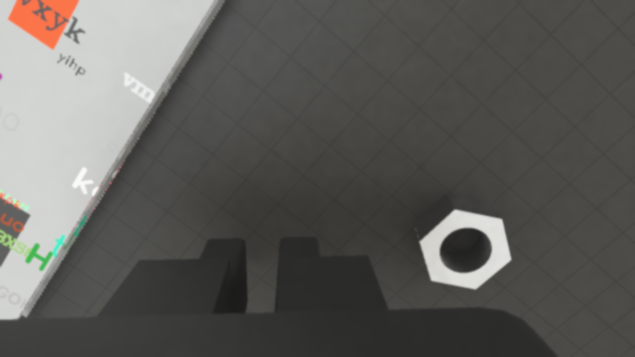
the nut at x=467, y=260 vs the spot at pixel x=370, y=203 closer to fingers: the spot at pixel x=370, y=203
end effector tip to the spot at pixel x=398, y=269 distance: 5.0 centimetres
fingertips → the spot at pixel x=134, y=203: 5.2 centimetres
